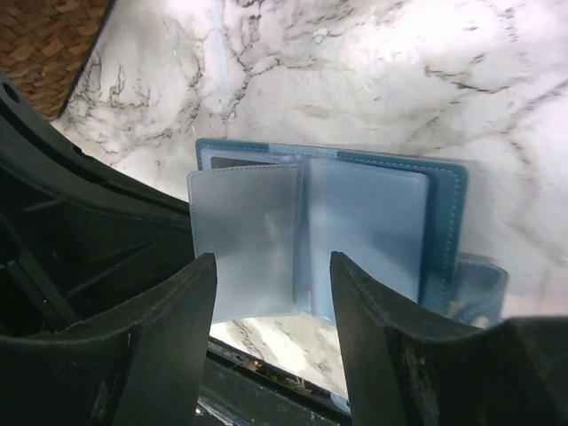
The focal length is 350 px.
Between the spot at x=514, y=67 and the spot at x=413, y=309, the greater distance from the camera belongs to the spot at x=514, y=67.
The Euclidean distance from the spot at x=153, y=330 to the spot at x=287, y=113 measures 0.130 meters.
The camera's distance to the spot at x=153, y=330 comes out to 0.077 meters.
For the spot at x=225, y=190 versus the spot at x=212, y=37, closer to the camera is the spot at x=225, y=190.
Looking at the spot at x=455, y=135 and the spot at x=287, y=113, the one further back is the spot at x=287, y=113.
Between the spot at x=413, y=309 and the spot at x=455, y=135, the distance is 0.084 meters.
In the real scene, the spot at x=225, y=190 and the spot at x=514, y=67 are separated by 0.120 meters, point to point.
